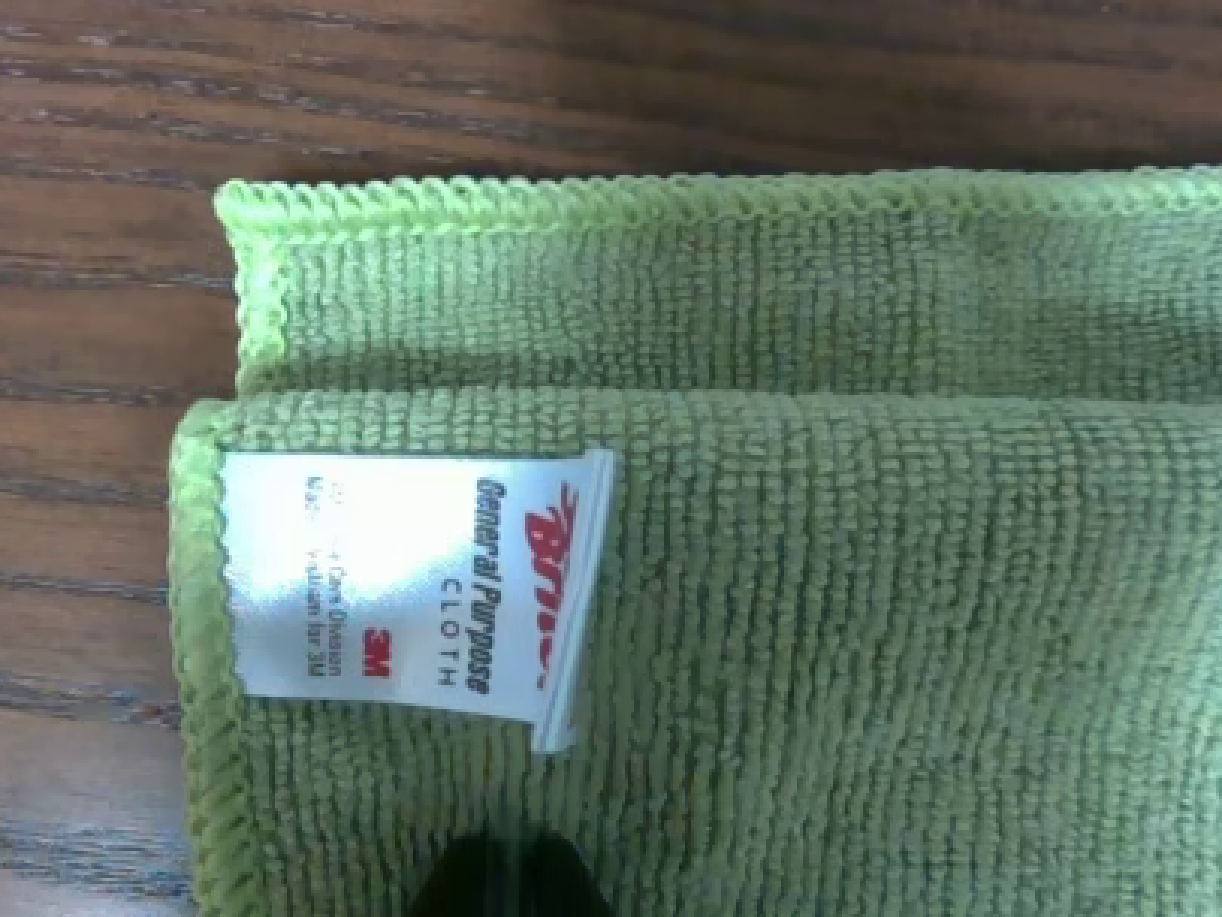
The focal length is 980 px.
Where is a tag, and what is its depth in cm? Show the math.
Location: (411, 559)
Opposite edges: (230, 601), (589, 601)
Size in pixels = 589 − 230 = 359 px
Actual size ≈ 3.2 cm
Depth = focal length × actual size ÷ size in pixels = 980 × 3.2 ÷ 359 = 8.7 cm
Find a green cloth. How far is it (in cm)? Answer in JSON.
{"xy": [1000, 794], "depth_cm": 8.9}
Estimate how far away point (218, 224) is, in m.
0.10
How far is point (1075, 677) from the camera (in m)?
0.09
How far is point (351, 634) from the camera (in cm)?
8.6
